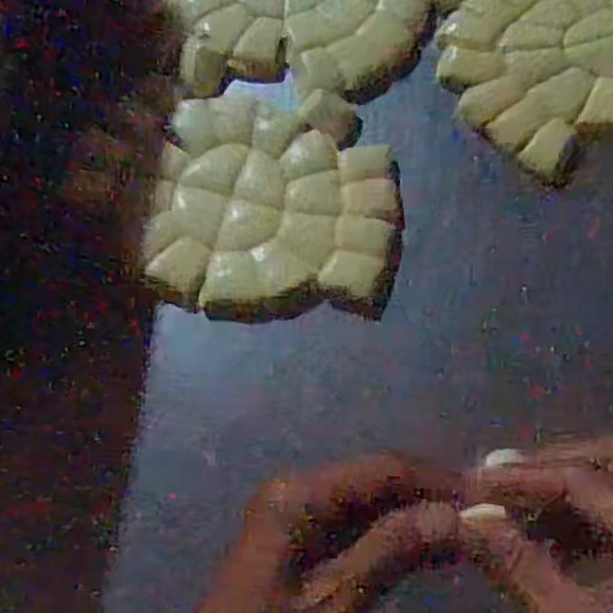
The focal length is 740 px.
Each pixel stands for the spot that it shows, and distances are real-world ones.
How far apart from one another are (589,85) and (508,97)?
2.41 inches

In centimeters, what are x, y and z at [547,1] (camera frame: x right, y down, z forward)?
(19.3, -24.4, 58.2)

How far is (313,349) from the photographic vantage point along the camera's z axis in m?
0.52

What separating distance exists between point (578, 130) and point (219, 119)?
0.28 metres

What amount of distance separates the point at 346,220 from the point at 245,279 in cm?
8.6

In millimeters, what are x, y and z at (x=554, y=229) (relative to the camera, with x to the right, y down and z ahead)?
(188, -59, 561)

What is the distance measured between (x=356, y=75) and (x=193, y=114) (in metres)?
0.13

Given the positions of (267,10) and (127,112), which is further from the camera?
(267,10)

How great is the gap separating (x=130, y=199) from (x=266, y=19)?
0.19 m

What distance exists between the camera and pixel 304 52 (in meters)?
0.57

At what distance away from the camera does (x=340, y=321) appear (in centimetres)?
52.4

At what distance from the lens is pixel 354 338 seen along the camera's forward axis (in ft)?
1.72

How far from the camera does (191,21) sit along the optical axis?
57.1 cm

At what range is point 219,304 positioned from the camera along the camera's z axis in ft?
1.71

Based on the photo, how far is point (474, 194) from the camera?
0.57 metres

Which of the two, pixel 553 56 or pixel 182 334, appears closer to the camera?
pixel 182 334

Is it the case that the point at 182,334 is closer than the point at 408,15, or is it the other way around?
the point at 182,334

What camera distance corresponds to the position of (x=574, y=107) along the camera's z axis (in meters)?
0.56

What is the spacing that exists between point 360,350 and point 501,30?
0.28m

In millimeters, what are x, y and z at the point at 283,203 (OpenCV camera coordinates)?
(-17, -76, 540)

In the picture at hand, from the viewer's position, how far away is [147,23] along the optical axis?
55.6 centimetres
